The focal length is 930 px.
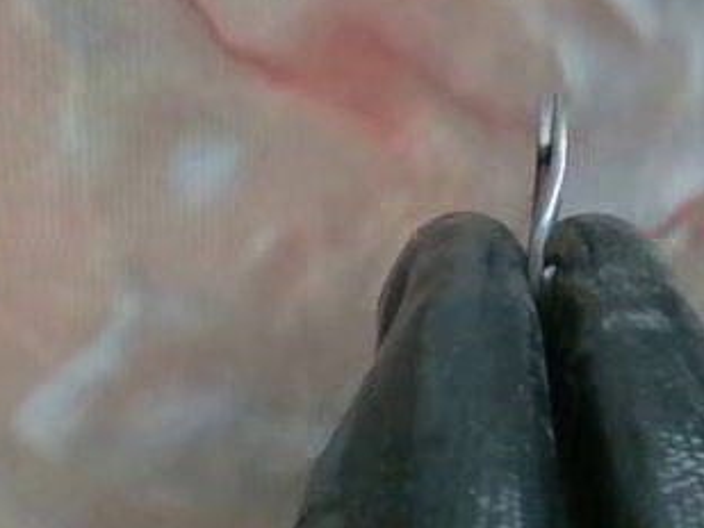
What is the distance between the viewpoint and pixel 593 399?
0.066 metres

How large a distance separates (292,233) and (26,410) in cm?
5.2

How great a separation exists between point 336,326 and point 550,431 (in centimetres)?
11.4

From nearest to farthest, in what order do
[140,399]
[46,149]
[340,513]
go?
[340,513] → [46,149] → [140,399]

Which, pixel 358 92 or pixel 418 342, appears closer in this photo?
pixel 418 342

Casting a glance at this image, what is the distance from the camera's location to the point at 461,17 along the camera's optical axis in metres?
0.159

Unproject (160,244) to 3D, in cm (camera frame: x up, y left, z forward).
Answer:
(0.3, 3.1, 15.6)

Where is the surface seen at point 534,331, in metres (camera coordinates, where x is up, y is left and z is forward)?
(-0.005, -0.015, 0.074)

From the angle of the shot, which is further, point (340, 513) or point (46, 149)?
point (46, 149)

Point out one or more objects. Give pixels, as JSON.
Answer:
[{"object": "thin metal ring", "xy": [545, 169]}]

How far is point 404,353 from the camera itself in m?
0.069

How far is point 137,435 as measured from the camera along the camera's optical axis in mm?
170

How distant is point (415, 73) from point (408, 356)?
10.2 cm

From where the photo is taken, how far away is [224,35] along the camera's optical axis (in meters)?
0.145

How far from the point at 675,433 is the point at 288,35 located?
0.106 m

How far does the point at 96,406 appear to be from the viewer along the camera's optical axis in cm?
16.4

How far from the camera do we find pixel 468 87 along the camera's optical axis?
0.166 metres

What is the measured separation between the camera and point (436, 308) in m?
0.072
